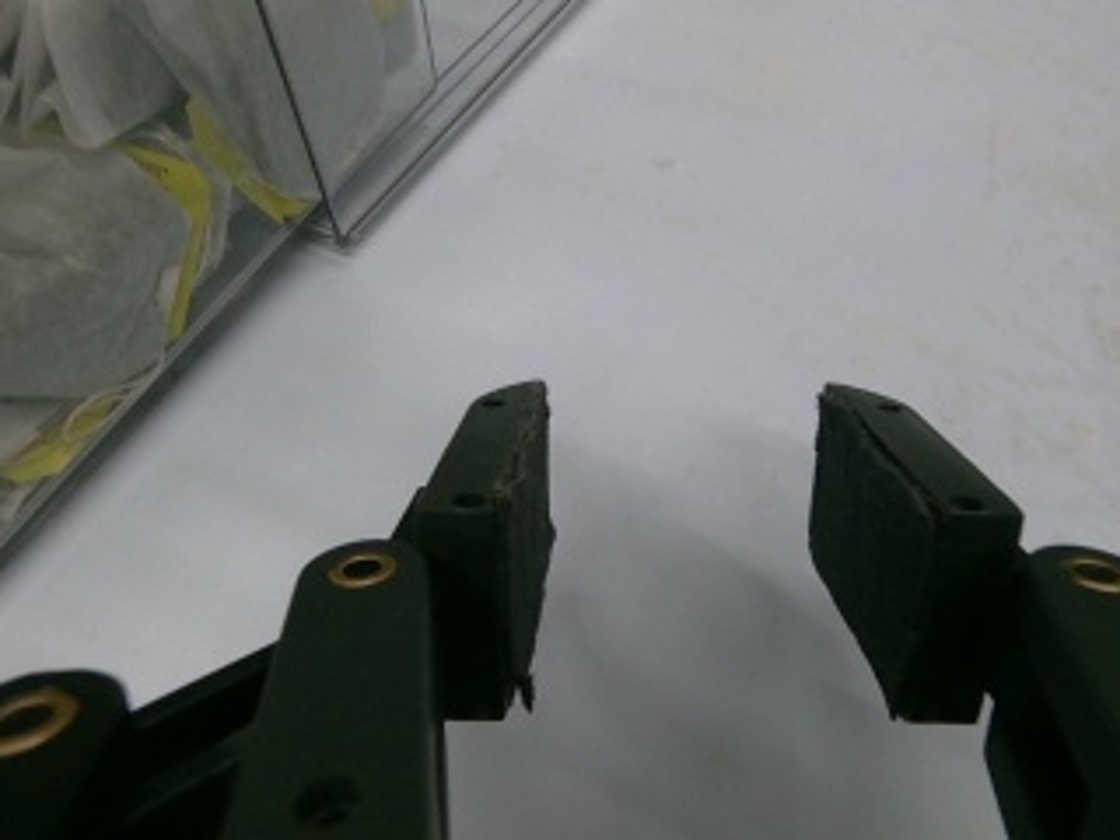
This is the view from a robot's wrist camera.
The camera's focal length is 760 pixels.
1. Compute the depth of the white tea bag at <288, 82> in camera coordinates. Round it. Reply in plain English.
That's 5 inches.
